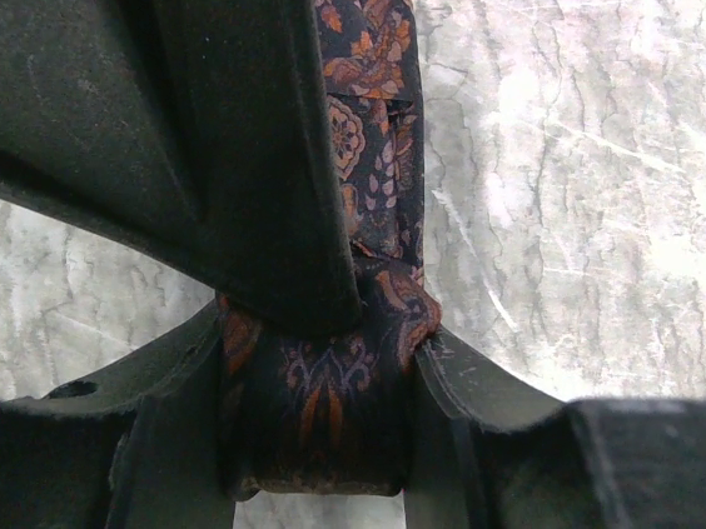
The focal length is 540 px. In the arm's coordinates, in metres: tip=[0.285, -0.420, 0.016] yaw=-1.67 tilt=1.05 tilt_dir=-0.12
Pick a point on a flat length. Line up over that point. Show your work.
Flat length: pixel (371, 118)
Going straight down, the gripper lands at: (328, 296)
Offset right in the picture ≈ 0.009 m
Offset up in the picture ≈ 0.037 m
Picture right, in the arm's axes = (cos(yaw), sin(yaw)) = (cos(-1.67), sin(-1.67)) = (-0.099, -0.995)
Picture up, in the arm's axes = (-sin(yaw), cos(yaw)) = (0.995, -0.099)
Move = offset right * picture right + offset up * picture up = 0.009 * (-0.099, -0.995) + 0.037 * (0.995, -0.099) = (0.036, -0.013) m
New position = tip + move = (0.285, -0.420) + (0.036, -0.013) = (0.321, -0.433) m
Length of the move = sqrt(0.036^2 + (-0.013)^2) = 0.038 m
Lined up before the move (within 0.02 m)? 0.038 >= 0.02, so no
